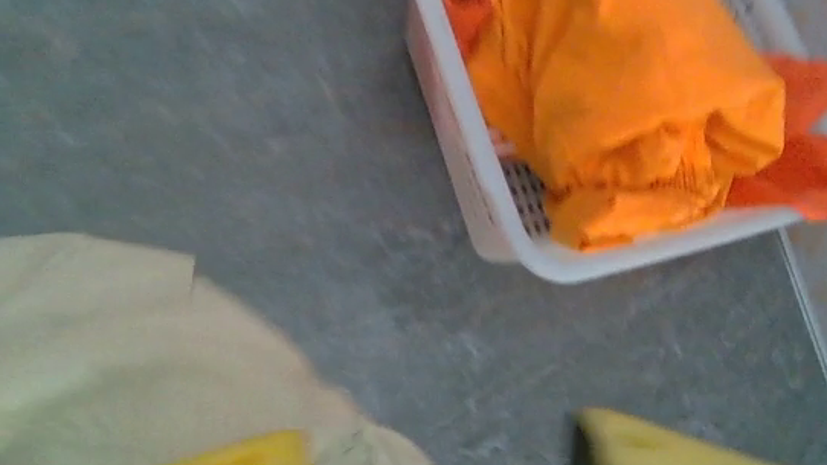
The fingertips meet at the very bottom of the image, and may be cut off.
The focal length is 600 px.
The left-right offset of the white basket seen at (499, 192) with respect to the end effector is 34 mm to the right.
